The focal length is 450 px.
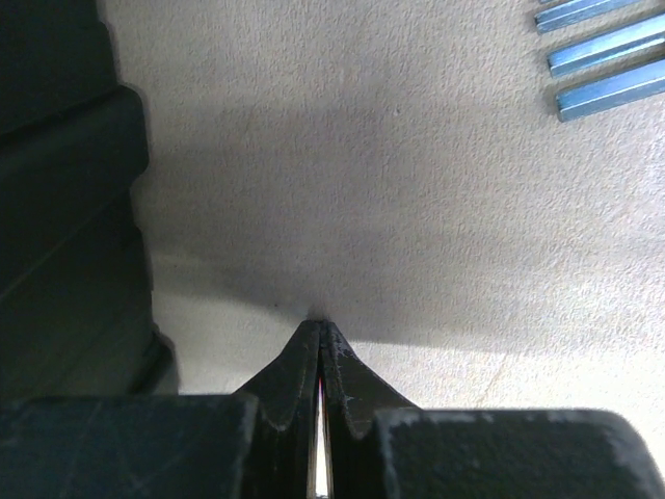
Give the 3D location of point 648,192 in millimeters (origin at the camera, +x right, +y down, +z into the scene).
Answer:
(69, -12, 100)

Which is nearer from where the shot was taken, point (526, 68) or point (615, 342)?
point (526, 68)

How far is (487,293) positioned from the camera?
12.6 centimetres

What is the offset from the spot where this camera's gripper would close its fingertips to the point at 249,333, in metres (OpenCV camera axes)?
(-0.026, 0.002, 0.014)

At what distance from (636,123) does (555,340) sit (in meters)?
0.064

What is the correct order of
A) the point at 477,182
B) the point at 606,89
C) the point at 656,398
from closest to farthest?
the point at 606,89
the point at 477,182
the point at 656,398

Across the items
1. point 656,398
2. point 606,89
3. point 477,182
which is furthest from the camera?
point 656,398

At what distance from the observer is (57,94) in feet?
0.311

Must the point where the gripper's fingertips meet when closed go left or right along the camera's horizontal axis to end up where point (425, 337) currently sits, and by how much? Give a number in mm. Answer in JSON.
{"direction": "right", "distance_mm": 33}

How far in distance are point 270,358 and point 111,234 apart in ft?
0.238

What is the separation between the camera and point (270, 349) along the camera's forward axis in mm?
164

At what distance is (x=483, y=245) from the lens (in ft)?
0.386

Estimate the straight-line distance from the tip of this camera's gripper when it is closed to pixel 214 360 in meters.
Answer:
0.054

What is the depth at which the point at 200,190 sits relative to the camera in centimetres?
13.0

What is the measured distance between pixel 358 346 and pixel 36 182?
0.340ft

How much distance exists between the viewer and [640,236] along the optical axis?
0.106m

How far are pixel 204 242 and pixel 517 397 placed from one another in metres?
0.113

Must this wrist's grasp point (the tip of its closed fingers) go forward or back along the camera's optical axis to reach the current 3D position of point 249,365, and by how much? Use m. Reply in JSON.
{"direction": "forward", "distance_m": 0.026}

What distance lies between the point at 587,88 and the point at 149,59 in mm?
98

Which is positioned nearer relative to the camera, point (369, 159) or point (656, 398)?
point (369, 159)

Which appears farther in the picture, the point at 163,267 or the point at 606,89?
the point at 163,267

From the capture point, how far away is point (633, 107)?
9.1cm

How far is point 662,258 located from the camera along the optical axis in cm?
10.7

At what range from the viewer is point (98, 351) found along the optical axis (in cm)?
12.0

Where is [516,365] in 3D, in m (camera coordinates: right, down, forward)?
(0.057, 0.036, 0.139)

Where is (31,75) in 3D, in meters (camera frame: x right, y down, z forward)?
(-0.059, -0.034, 0.087)

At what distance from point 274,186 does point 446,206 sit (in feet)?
0.150
